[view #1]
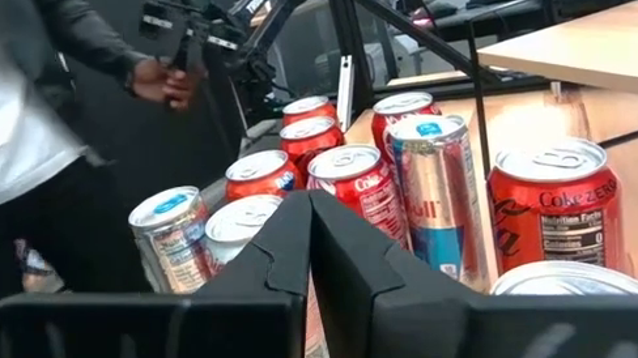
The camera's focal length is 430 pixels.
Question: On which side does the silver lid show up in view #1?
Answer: right

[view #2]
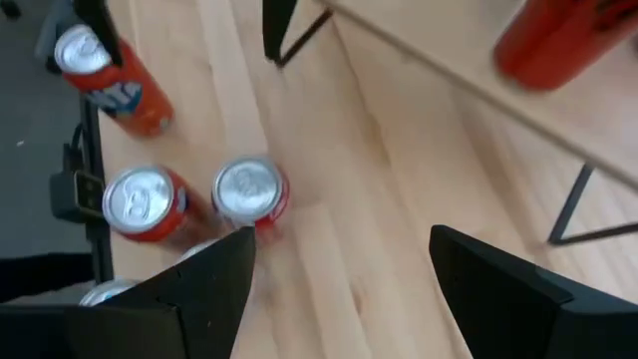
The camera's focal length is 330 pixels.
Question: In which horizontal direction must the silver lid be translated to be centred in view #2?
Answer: right

